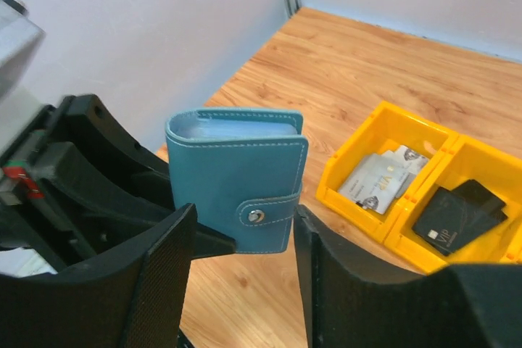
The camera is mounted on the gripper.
Looking through the camera, the yellow tray at pixel x=394, y=127 is about 49.9 centimeters away.
The card holder is approximately 7.0 centimeters in width.
The estimated length of the yellow tray at pixel x=394, y=127 is 18.3 centimeters.
The width of the yellow tray at pixel x=394, y=127 is 11.7 centimeters.
Seen from the camera, the card holder lies at a depth of 15.2 centimeters.
